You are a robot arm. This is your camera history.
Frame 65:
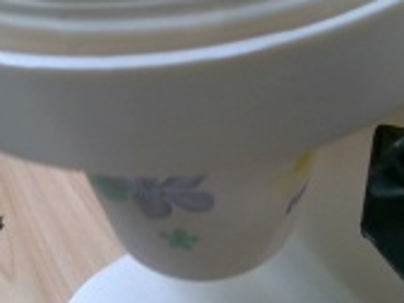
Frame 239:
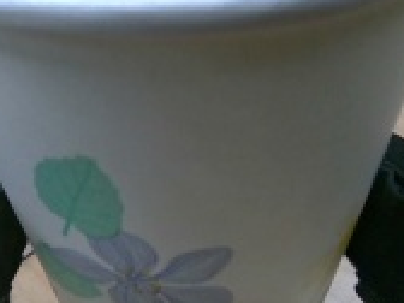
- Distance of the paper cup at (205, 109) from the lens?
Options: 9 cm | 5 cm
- 5 cm
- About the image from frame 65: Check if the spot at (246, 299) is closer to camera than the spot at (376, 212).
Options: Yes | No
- No
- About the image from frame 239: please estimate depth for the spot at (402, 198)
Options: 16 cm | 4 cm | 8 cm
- 8 cm
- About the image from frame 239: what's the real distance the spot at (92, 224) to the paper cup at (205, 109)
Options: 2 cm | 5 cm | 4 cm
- 2 cm
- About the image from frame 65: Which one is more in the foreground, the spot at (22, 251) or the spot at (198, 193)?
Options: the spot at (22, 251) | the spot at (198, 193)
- the spot at (198, 193)
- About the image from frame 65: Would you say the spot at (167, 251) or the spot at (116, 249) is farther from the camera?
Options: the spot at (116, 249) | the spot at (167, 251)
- the spot at (116, 249)
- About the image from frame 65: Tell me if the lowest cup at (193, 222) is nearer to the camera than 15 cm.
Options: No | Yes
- Yes
